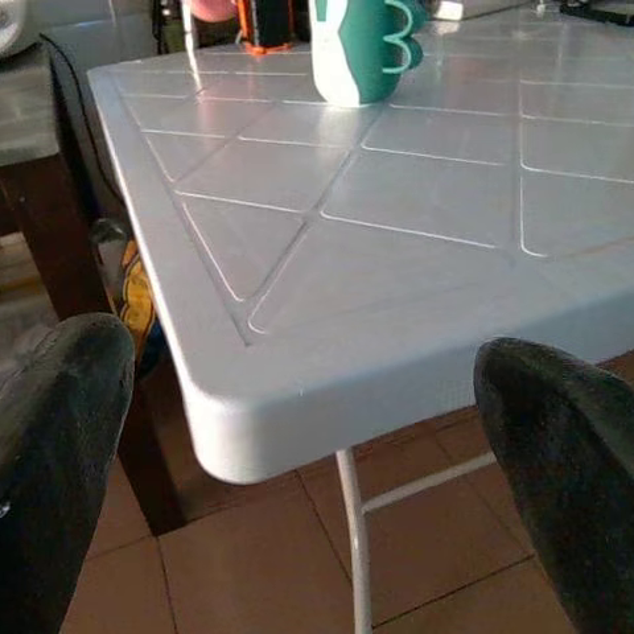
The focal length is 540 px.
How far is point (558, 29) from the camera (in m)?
0.653
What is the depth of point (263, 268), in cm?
25.8
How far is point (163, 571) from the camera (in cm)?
88.6
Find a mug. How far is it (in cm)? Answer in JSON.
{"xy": [365, 46], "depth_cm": 41.4}
